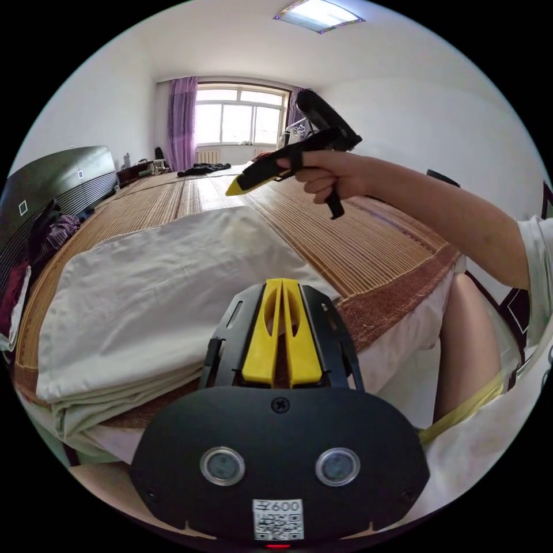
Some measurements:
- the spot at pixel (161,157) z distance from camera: 2.59 m
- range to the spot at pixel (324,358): 0.07 m
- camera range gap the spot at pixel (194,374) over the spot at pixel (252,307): 0.04 m
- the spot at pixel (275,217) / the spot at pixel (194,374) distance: 0.42 m
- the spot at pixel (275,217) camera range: 0.44 m
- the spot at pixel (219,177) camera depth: 0.92 m
